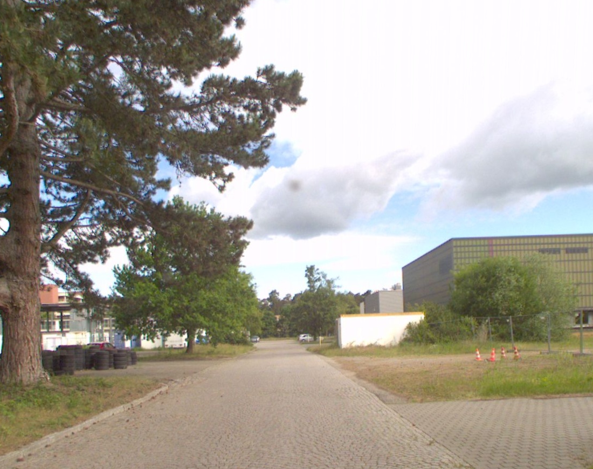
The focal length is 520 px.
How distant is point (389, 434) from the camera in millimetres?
7389

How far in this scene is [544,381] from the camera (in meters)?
11.4

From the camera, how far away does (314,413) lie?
31.4ft

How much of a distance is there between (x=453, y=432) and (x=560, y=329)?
31959 mm

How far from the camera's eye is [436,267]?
59036mm

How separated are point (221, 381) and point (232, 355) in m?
21.2

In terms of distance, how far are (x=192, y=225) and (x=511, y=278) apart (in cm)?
2672

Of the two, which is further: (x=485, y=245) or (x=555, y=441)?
(x=485, y=245)

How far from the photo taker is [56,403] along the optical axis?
1024 cm

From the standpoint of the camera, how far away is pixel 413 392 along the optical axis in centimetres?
1250

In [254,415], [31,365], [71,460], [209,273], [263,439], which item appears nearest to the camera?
[71,460]

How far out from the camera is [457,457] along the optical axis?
238 inches

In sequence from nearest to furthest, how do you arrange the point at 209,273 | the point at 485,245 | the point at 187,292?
the point at 209,273 < the point at 187,292 < the point at 485,245

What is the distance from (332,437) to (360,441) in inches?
20.8

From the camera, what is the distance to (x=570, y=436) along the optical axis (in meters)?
6.88

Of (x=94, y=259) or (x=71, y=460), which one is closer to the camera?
(x=71, y=460)

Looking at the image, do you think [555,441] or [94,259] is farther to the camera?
[94,259]

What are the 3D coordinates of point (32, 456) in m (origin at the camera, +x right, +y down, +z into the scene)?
(-3.70, 3.04, 6.79)

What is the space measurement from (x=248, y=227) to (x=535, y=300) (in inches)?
1019

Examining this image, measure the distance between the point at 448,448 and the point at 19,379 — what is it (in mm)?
10873

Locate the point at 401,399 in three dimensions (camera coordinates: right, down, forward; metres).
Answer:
(2.35, 3.63, 11.33)

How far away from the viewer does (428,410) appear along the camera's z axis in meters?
9.52

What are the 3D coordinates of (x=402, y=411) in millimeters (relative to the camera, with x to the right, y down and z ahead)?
(2038, 3331, 9643)
